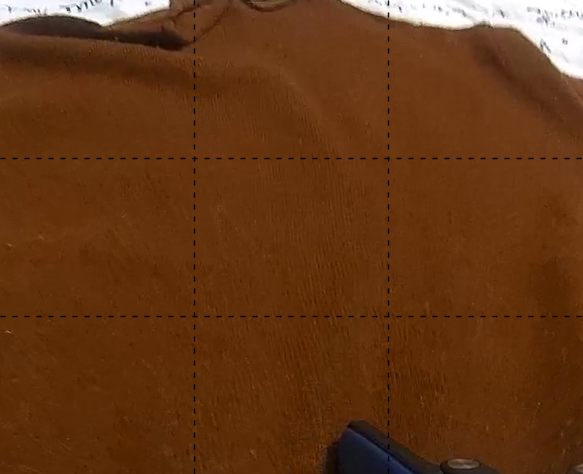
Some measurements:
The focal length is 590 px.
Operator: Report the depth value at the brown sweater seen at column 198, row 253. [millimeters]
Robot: Approx. 203mm
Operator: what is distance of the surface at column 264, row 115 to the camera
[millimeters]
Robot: Approx. 268mm
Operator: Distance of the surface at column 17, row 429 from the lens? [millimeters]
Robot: Approx. 139mm
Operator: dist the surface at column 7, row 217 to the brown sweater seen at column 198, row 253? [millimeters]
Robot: Approx. 76mm
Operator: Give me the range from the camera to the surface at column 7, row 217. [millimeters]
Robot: Approx. 205mm
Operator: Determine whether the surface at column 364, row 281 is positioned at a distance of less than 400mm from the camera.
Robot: Yes
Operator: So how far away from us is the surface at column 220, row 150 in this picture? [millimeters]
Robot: Approx. 244mm
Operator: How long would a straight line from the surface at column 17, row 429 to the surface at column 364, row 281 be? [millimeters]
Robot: Approx. 121mm
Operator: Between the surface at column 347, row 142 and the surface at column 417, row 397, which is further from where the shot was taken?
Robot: The surface at column 347, row 142
